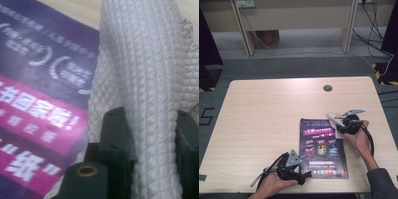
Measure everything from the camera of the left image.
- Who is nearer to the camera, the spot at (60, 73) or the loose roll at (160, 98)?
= loose roll at (160, 98)
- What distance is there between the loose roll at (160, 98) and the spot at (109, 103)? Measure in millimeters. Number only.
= 23
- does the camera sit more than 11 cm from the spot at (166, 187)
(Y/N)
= N
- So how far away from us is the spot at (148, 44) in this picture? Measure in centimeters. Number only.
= 8.8
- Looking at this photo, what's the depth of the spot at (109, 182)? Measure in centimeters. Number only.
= 7.0
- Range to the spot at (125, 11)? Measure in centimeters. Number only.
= 9.5
